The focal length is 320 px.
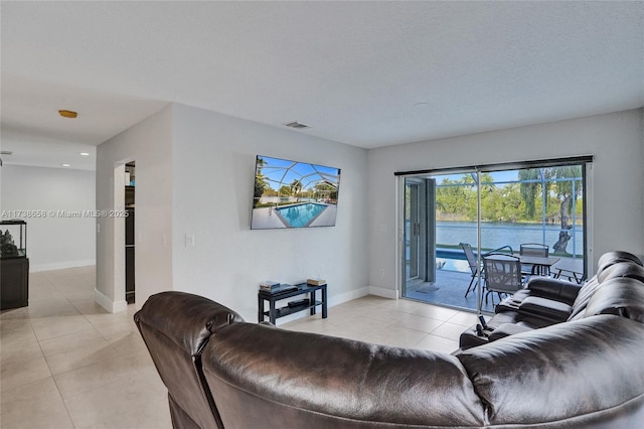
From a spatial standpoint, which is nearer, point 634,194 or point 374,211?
point 634,194

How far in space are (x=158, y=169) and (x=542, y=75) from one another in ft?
11.8

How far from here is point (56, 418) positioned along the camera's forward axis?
2129mm

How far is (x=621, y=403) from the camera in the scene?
750 mm

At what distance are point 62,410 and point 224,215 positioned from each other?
202 centimetres

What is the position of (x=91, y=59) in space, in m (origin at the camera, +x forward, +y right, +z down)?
(2.21, -1.61, -1.08)

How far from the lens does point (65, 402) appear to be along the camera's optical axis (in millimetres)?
2303

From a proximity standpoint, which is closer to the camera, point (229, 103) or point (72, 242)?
point (229, 103)

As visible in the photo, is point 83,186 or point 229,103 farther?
point 83,186

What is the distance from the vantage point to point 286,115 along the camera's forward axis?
11.6ft

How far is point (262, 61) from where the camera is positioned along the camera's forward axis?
225cm

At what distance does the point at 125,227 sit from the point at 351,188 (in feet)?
11.3

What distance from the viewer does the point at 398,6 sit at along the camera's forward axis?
163 cm

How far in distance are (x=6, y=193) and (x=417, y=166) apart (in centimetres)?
858

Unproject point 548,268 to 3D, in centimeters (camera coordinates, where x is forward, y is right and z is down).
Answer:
(393, 281, 67)

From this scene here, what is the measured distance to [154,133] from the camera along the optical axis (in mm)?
3430

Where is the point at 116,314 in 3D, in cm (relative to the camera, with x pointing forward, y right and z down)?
(423, -274, 133)

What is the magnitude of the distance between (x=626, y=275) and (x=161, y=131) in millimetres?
3999

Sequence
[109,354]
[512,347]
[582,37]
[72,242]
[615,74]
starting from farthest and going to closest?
1. [72,242]
2. [109,354]
3. [615,74]
4. [582,37]
5. [512,347]

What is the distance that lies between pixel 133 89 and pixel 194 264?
1.71 m

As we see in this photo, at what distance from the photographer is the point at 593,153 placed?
137 inches

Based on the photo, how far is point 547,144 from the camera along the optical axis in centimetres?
377

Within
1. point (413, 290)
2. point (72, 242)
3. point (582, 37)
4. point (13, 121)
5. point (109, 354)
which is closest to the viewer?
point (582, 37)
